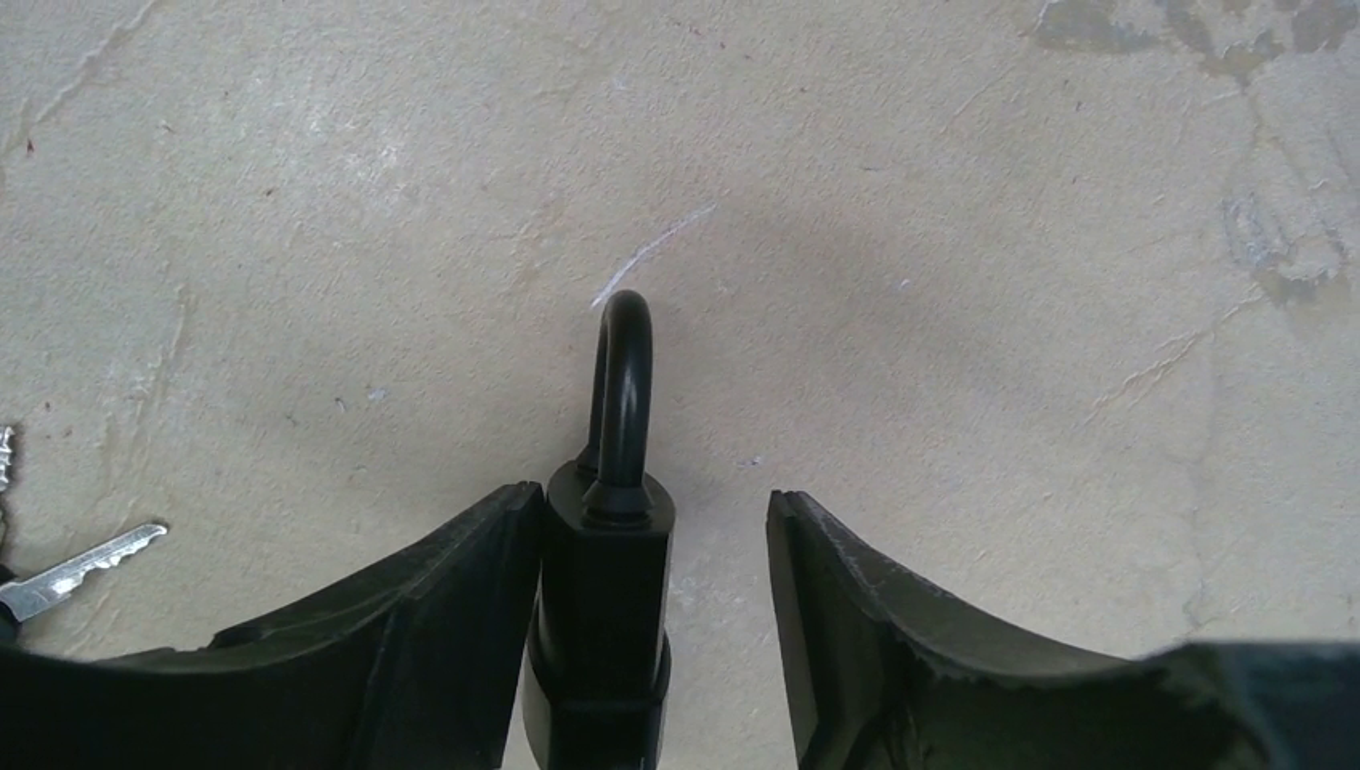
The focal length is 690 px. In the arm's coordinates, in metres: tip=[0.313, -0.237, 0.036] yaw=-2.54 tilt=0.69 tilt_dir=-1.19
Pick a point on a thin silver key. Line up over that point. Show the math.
Thin silver key: pixel (36, 594)
Where the gripper would land: (653, 503)
Error right in the image ≈ -0.130 m
Error up in the image ≈ -0.020 m
Image right, in the arm's axes = (cos(yaw), sin(yaw)) = (cos(-2.54), sin(-2.54)) = (-0.824, -0.566)
Image up, in the arm's axes = (-sin(yaw), cos(yaw)) = (0.566, -0.824)
Move = error right × image right + error up × image up = -0.130 × (-0.824, -0.566) + (-0.020) × (0.566, -0.824) = (0.096, 0.090) m
Goal = tip + move = (0.313, -0.237) + (0.096, 0.090) = (0.409, -0.147) m
Distance to move = √(0.096² + 0.090²) = 0.132 m
Lined up to begin with (within 0.02 m)? 0.132 ≥ 0.02, so no
